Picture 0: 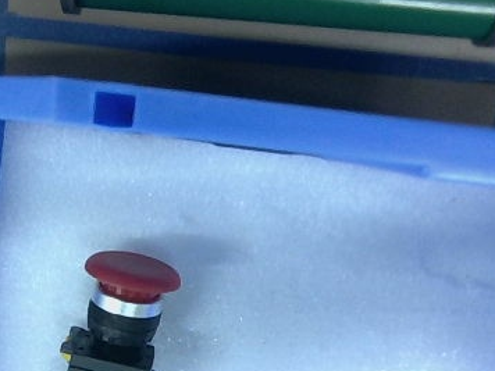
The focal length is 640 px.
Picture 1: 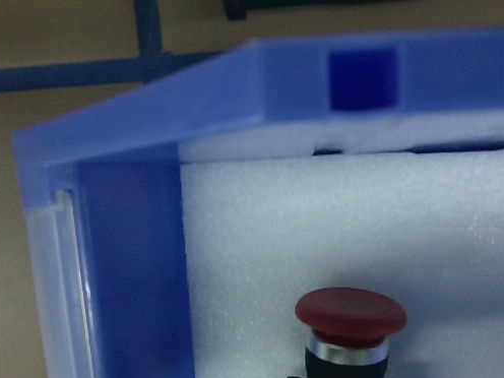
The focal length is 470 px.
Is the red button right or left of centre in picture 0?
Left
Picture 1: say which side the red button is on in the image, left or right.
Right
